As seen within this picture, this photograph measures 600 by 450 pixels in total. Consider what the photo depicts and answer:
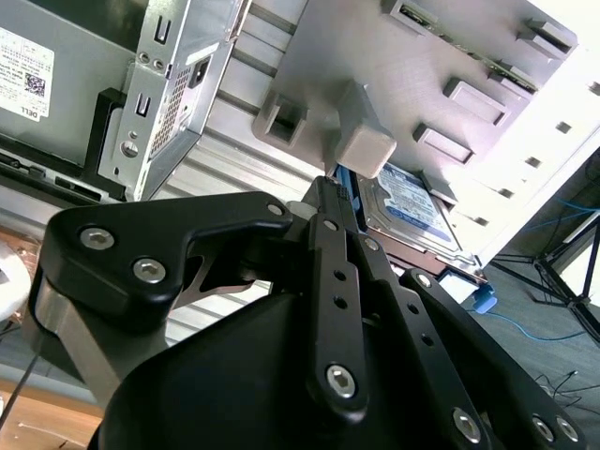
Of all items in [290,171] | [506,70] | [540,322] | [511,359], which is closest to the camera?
[511,359]

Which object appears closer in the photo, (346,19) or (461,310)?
(461,310)

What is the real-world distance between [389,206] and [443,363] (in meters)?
0.202

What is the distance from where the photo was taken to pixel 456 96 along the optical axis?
324mm

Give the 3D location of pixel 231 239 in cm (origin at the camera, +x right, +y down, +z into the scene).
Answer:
(-1.8, 0.4, 10.0)

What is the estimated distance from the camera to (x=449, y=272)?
24.9 cm

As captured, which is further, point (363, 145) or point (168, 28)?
point (363, 145)

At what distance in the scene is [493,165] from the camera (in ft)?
1.230

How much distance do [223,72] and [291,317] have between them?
303 mm

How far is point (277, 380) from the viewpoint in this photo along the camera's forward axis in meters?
0.067

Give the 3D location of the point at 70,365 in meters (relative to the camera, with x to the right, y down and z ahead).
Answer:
(-0.051, 0.032, 0.082)

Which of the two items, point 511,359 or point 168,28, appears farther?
point 168,28

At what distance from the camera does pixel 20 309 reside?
18.91 inches

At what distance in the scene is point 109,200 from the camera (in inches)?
8.65

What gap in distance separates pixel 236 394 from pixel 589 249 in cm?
154.5

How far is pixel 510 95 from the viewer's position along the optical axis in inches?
12.94

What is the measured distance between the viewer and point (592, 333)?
106.7 cm

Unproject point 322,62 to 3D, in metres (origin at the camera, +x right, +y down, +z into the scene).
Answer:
(0.021, -0.141, 0.325)

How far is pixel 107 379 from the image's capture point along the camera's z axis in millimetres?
66

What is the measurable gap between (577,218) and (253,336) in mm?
1586

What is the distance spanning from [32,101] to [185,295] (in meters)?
0.178

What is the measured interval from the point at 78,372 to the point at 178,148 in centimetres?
26.3

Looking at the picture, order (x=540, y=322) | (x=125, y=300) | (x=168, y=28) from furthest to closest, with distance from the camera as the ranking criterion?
(x=540, y=322), (x=168, y=28), (x=125, y=300)
